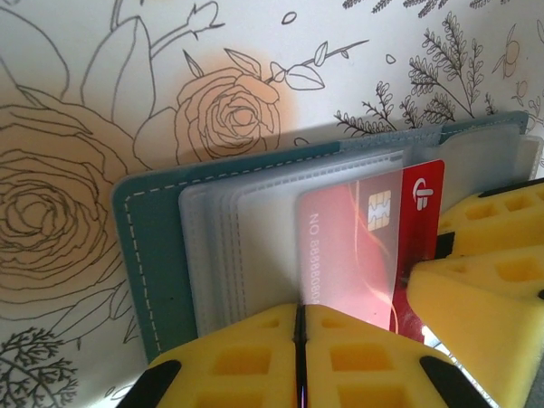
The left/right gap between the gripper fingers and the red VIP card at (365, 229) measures 18 mm to the right.
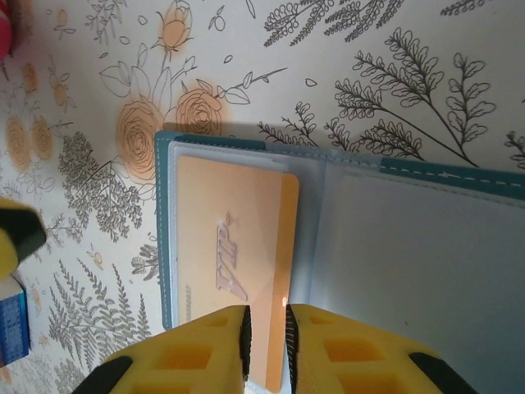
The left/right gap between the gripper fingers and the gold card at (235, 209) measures 11 mm to the left.
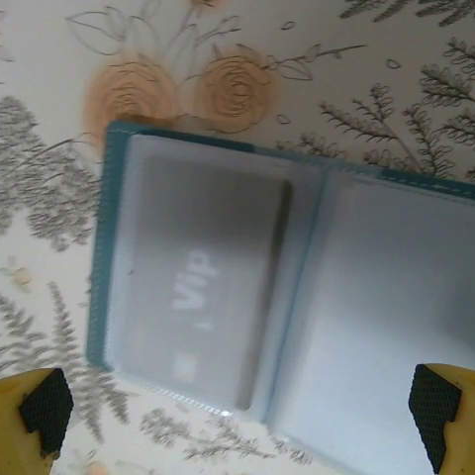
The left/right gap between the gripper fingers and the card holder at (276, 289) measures 13 mm to the right.
